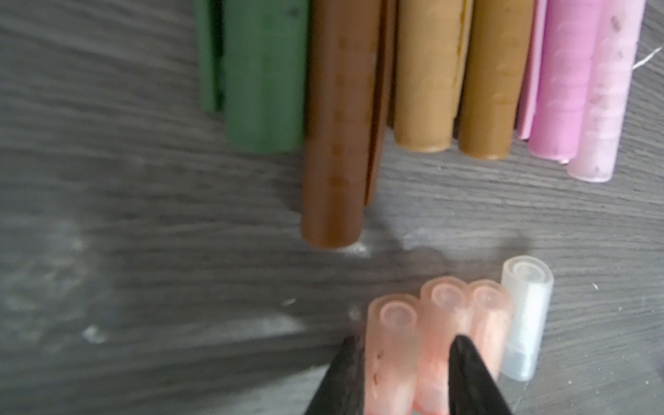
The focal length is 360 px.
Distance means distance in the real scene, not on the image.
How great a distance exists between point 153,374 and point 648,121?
0.542 ft

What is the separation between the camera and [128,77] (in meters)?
0.07

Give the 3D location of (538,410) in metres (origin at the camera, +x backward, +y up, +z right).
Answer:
(-0.159, -0.085, 0.094)

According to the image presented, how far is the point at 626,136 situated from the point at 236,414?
5.73 inches

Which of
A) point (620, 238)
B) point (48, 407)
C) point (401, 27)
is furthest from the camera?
point (620, 238)

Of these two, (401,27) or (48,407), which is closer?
(401,27)

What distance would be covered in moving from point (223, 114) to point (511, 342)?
0.350 ft

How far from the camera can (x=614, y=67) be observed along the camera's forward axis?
0.263 feet

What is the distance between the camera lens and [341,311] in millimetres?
101

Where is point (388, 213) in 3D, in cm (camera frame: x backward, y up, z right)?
(-9.2, -0.1, 1.5)

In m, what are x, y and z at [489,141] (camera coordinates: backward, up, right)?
(-0.079, 0.014, 0.038)

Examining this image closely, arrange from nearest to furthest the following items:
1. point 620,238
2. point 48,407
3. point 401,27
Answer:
point 401,27 < point 48,407 < point 620,238

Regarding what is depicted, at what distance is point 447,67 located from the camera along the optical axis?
6.8 cm

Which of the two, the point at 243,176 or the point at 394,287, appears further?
the point at 394,287

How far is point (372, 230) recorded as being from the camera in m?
0.09

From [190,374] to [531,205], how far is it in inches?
4.02

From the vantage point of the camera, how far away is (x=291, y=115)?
0.06 meters

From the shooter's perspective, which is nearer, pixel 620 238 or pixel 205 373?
pixel 205 373

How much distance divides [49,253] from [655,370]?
0.927 ft

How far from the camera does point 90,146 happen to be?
7.0 cm

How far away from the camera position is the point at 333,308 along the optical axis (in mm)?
100

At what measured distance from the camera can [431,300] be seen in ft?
0.33

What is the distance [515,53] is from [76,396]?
0.11 m
